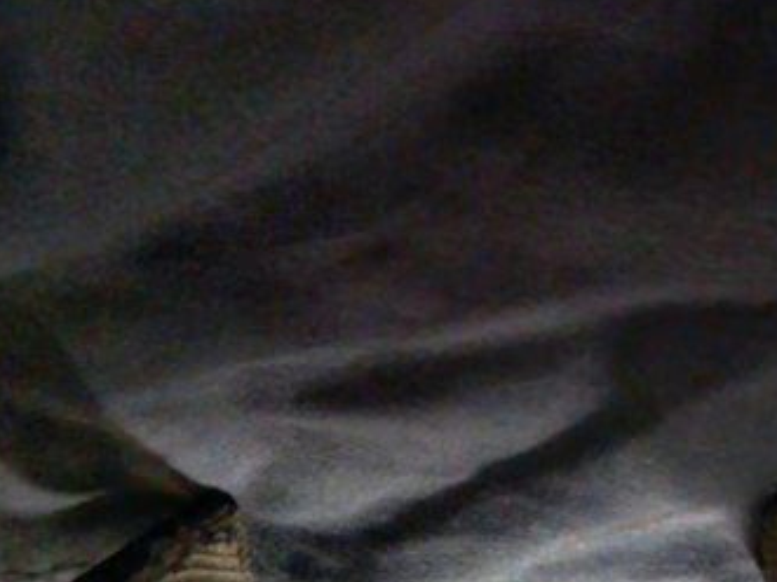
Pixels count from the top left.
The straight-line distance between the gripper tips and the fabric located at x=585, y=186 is 4.6 centimeters.
